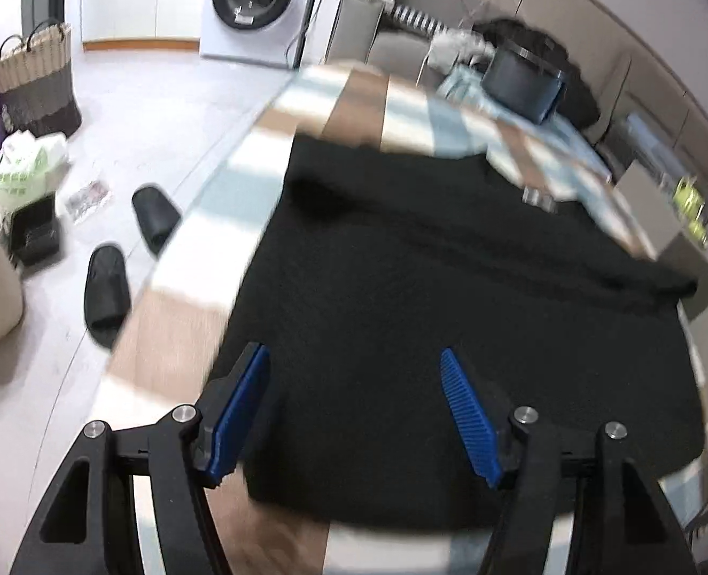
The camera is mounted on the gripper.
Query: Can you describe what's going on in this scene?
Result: Two gripper arms reach over a dark garment laid out on a table with a checked cover. Various items are piled at the far end of the table, and a pair of slippers, a basket and some bags sit on the pale floor to the left. A front-loading washing machine stands in the background.
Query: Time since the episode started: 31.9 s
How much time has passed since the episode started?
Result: 31.9 s
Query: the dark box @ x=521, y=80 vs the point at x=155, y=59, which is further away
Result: the point at x=155, y=59
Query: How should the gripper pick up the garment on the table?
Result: Pinch the fabric gently at an edge and lift slowly so it doesn't bunch up or drag the table cover.
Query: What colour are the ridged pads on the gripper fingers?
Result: Blue
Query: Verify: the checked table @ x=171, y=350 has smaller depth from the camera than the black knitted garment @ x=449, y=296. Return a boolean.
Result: true
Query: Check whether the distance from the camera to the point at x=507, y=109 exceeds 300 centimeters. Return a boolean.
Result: false
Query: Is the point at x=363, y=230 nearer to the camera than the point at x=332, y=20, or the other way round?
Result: the point at x=363, y=230
